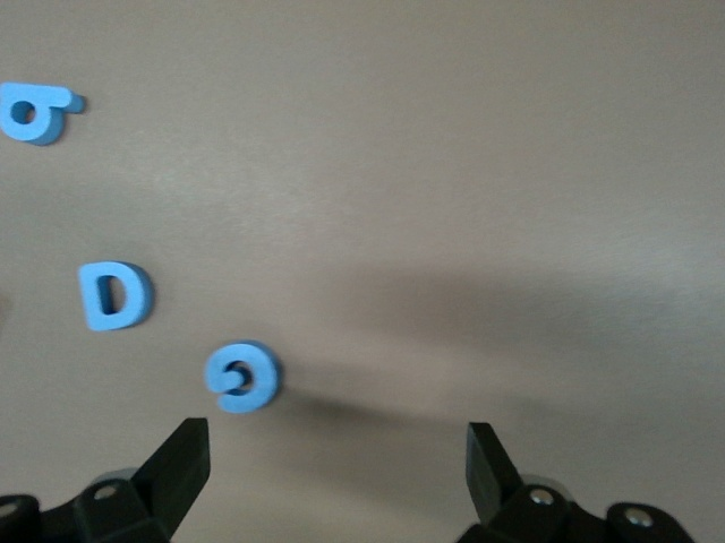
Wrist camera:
From this vantage point, how far off is point (259, 390)? No need to be exact.

Its depth is about 20 cm.

Checking: how far is point (597, 105) from my camera right now? No need to be exact.

That's 19 cm.

Give me the range from the camera to point (562, 327). No need to be exact.

The depth is 19 cm.

